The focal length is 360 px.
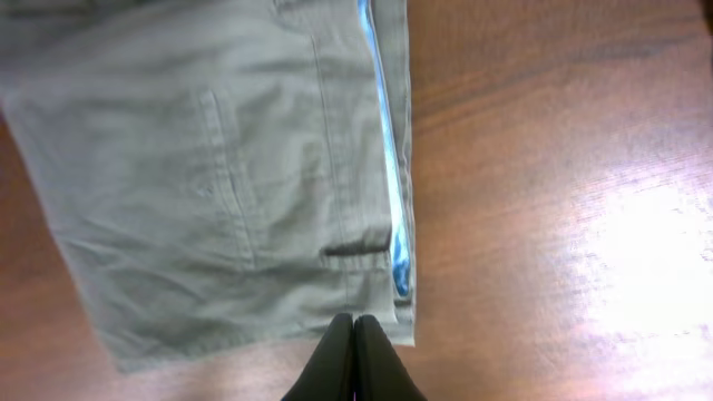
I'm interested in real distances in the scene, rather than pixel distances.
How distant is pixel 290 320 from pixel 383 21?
0.242 meters

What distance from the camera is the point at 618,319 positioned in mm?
258

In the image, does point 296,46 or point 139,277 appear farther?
point 139,277

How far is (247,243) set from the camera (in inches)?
11.58

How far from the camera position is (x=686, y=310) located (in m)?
0.248

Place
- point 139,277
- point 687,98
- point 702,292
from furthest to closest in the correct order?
point 139,277, point 702,292, point 687,98

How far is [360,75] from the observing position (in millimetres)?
239

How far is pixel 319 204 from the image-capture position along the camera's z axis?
0.894 feet

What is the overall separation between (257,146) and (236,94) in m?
0.040

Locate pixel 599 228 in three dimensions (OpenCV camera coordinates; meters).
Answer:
(0.166, 0.020, 0.242)

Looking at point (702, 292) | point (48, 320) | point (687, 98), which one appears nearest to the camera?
point (687, 98)

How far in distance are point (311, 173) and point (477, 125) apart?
11.9cm

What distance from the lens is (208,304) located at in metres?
0.322

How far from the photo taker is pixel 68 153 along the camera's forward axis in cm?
30.2

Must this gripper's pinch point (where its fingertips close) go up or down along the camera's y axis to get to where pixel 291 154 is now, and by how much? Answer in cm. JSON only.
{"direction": "up", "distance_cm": 6.8}

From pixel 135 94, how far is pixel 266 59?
0.112 metres

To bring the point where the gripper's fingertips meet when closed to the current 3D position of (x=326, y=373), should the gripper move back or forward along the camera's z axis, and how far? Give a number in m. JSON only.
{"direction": "back", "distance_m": 0.033}

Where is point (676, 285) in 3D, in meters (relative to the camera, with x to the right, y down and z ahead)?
(0.220, 0.059, 0.244)

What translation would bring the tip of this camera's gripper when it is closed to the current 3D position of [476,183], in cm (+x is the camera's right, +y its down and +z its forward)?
(8.4, -4.6, 15.2)

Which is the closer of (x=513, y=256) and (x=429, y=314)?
(x=513, y=256)

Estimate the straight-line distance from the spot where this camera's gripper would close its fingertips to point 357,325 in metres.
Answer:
0.012

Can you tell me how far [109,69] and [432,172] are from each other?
254mm

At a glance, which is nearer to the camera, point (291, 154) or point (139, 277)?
point (291, 154)

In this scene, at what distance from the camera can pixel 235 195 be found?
0.283 metres

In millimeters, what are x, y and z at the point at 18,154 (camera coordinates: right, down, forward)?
(-291, -39, 311)

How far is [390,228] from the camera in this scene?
267mm

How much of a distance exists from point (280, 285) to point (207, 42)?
7.58 inches
